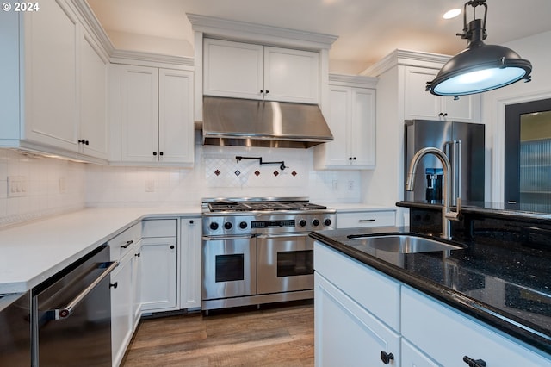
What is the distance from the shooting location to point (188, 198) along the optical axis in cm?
301

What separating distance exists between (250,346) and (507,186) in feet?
10.6

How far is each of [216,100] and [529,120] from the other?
334 centimetres

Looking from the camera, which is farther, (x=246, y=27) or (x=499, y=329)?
(x=246, y=27)

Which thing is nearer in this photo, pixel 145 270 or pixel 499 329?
pixel 499 329

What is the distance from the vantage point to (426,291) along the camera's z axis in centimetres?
73

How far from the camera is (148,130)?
2645 millimetres

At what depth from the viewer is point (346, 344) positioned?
113 centimetres

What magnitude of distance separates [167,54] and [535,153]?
3.98m

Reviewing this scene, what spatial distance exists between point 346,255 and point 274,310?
5.75 feet

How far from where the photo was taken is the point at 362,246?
1.13 m

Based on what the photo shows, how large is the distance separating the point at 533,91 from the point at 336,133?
6.89 ft

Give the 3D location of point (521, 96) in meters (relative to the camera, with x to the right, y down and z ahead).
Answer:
(2.70, -0.95, 3.04)

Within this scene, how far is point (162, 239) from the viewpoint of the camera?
237 centimetres

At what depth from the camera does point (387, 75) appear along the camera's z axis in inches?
123

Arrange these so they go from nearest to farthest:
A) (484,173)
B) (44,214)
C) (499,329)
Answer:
(499,329), (44,214), (484,173)

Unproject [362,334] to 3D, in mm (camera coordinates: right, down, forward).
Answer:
(323, 558, 1021)

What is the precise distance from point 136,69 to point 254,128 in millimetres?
1238

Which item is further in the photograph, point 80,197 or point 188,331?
point 80,197

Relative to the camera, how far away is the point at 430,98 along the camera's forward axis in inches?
120

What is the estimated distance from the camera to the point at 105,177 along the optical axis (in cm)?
281

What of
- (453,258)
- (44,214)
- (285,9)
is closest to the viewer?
(453,258)

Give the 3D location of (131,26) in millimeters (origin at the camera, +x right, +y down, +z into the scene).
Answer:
(-1453, -1583, 2787)
